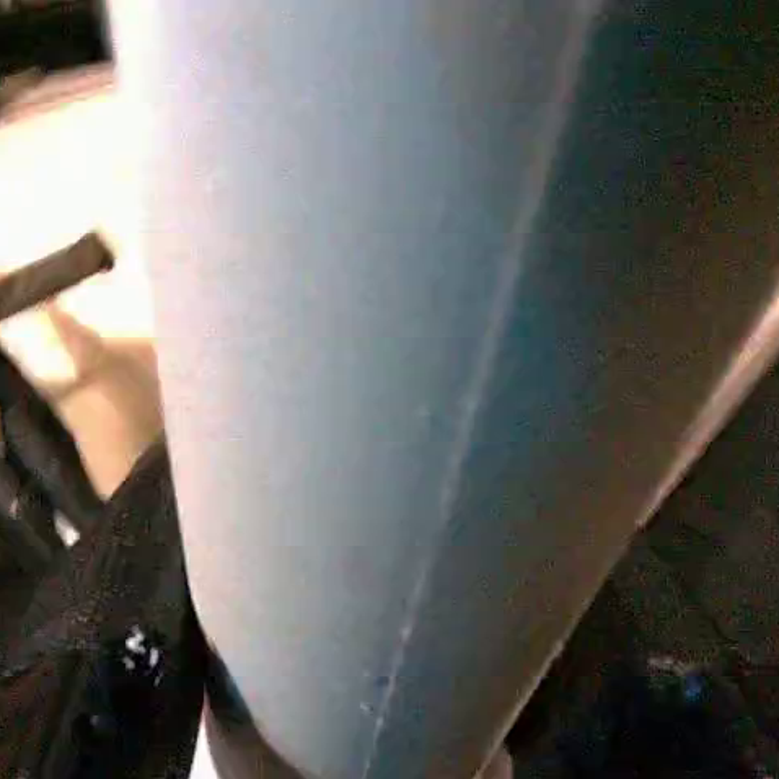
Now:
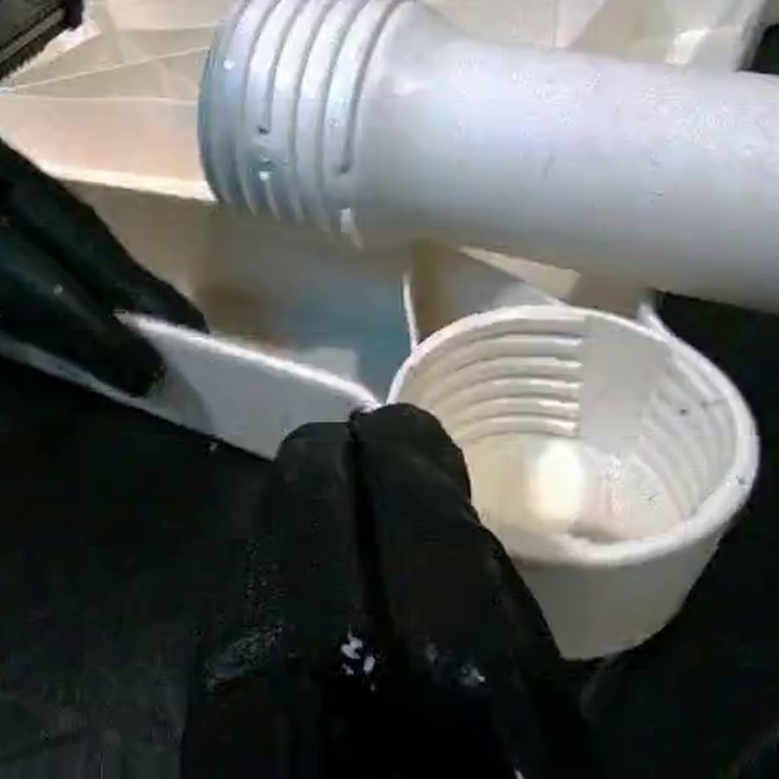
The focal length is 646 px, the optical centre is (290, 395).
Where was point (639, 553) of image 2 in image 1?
out of view
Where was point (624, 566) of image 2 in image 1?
out of view
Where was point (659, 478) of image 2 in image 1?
out of view
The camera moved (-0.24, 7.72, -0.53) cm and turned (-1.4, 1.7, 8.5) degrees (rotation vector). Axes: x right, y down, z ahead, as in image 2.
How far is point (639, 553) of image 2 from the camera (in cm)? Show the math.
In image 1: out of view, so can't triangulate
Depth: about 11.9 cm
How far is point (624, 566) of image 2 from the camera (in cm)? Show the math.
In image 1: out of view, so can't triangulate
Depth: about 11.9 cm
